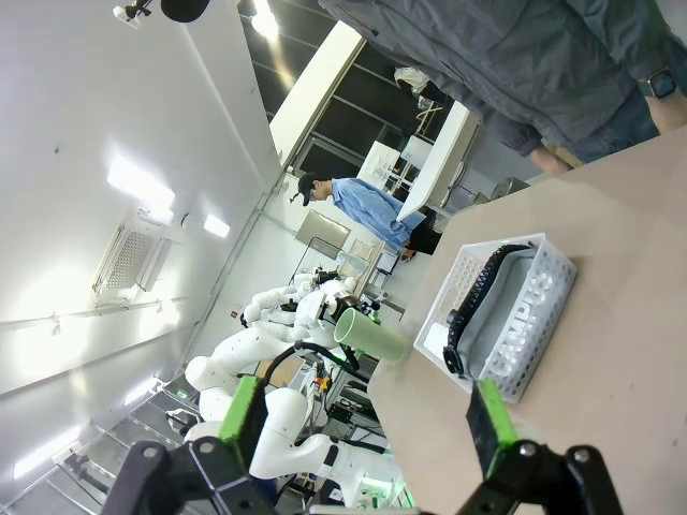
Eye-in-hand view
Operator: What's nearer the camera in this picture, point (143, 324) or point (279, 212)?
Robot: point (143, 324)
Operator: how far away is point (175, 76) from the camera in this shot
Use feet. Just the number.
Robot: 7.0
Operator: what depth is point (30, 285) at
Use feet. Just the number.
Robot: 5.5
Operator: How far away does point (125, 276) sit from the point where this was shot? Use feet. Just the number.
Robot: 8.5
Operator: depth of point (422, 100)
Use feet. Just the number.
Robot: 16.6
